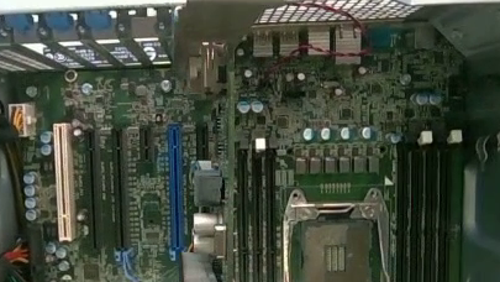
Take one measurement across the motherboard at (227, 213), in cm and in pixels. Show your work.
Real size ≈ 31.9 cm
Edge pixels: (25, 213), (461, 213)
Apparent size = 461 - 25 = 436 px
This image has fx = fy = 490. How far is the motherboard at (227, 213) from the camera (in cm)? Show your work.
Depth = focal length × real size / apparent size = 490 × 31.9 / 436 = 35.9 cm
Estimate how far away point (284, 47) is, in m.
0.332
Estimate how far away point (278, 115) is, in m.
0.351
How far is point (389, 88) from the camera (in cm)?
34.5
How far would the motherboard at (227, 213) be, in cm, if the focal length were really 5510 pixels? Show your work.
Depth = focal length × real size / apparent size = 5510 × 31.9 / 436 = 403.1 cm
